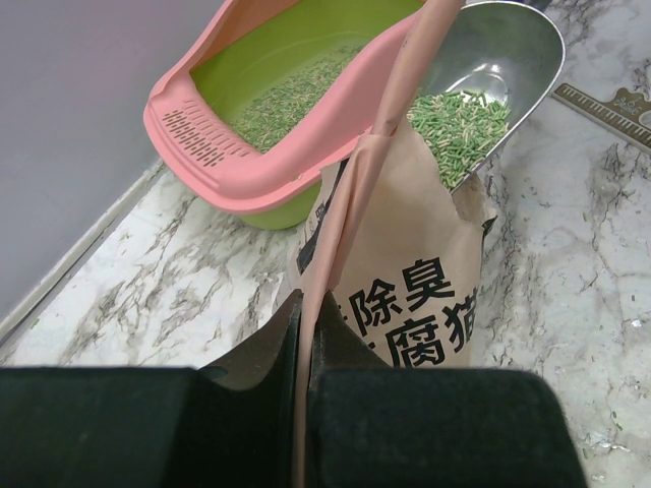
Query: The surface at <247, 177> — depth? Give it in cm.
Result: around 36.2 cm
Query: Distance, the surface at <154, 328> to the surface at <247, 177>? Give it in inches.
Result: around 7.6 in
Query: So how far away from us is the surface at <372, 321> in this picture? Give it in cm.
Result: around 18.0 cm
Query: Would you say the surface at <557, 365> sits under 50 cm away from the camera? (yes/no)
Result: yes
